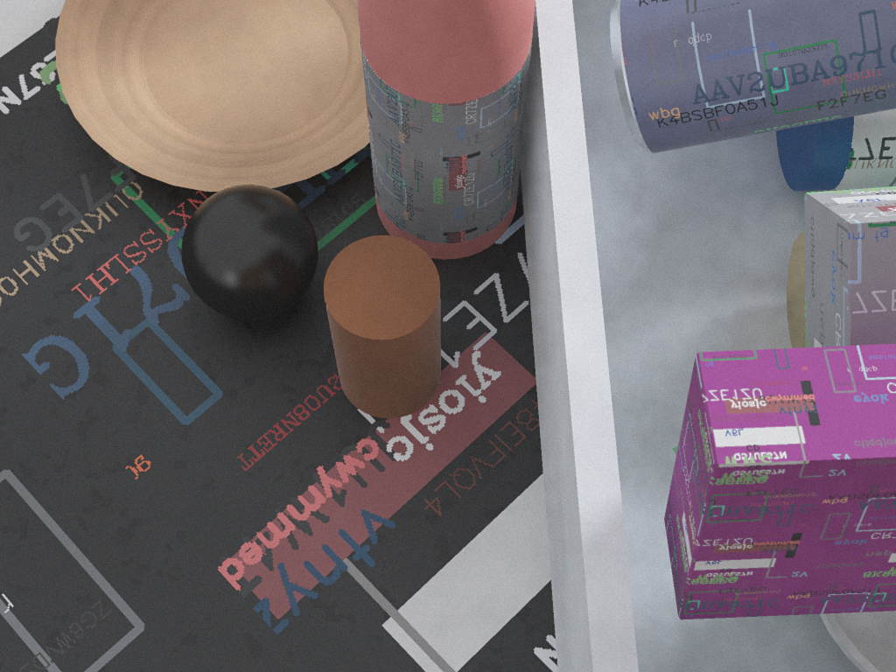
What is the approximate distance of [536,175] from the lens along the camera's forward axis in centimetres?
54.1

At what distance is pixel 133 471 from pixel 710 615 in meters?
0.248

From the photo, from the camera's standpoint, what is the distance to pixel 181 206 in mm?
617

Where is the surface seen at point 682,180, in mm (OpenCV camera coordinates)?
(106, -70, 619)

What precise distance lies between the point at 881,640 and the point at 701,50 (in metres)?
0.236

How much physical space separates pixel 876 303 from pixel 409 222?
21.3 cm

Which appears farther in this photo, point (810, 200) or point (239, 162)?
point (239, 162)

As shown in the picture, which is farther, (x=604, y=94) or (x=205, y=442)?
(x=604, y=94)

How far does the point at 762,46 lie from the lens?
0.507 metres

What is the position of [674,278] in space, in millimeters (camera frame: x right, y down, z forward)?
(99, -25, 599)

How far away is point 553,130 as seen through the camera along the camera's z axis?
0.493 m

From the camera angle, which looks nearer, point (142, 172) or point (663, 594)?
point (663, 594)

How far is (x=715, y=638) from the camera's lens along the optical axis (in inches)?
21.05

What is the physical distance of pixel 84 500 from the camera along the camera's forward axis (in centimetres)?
56.1

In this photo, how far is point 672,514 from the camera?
452 mm

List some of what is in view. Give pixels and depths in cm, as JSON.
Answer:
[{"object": "ball", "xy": [249, 252], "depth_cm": 54.7}]

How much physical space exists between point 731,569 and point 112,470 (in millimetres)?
268

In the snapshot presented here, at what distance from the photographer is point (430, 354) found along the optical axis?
0.537 m
